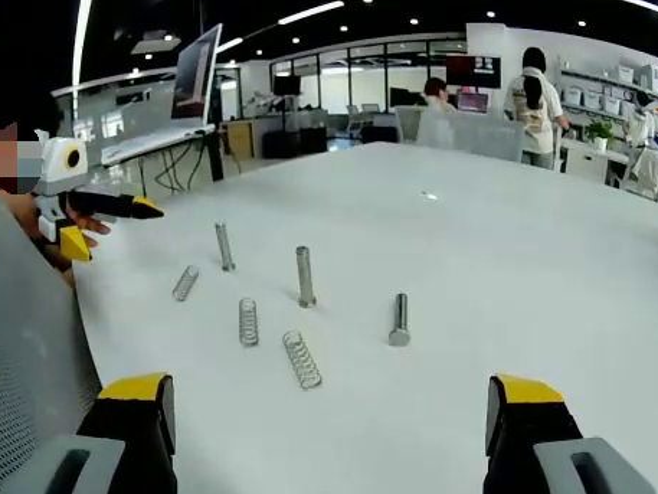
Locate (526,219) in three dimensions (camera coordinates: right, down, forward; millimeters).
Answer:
(345, -48, 455)

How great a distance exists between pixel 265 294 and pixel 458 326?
0.188 meters

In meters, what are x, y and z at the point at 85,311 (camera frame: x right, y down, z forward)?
(-0.284, 0.076, 0.269)

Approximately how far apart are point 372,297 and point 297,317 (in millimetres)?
75

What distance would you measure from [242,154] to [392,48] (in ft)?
12.107

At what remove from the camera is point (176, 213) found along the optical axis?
550 mm

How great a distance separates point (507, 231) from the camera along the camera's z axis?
1.361ft

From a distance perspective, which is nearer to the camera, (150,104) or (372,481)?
(372,481)

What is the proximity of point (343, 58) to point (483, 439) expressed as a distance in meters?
6.531

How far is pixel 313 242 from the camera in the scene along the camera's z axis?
406mm

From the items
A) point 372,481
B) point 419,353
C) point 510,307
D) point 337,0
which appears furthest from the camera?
point 337,0

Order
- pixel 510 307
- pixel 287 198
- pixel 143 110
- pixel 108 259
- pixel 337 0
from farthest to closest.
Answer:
pixel 143 110 → pixel 337 0 → pixel 287 198 → pixel 108 259 → pixel 510 307

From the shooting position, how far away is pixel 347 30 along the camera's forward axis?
506.6 centimetres

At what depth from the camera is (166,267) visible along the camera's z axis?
14.23 inches

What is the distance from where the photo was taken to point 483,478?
0.121 m

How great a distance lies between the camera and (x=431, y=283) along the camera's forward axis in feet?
1.009

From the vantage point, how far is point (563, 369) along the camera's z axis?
17.8 centimetres

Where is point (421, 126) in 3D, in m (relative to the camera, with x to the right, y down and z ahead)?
(0.390, -0.509, 1.182)

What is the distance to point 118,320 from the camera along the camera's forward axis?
26.0 cm

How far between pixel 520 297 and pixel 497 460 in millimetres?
266

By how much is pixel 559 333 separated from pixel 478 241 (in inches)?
7.69

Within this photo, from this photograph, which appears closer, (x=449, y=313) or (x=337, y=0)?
(x=449, y=313)

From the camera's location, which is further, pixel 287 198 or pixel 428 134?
pixel 428 134
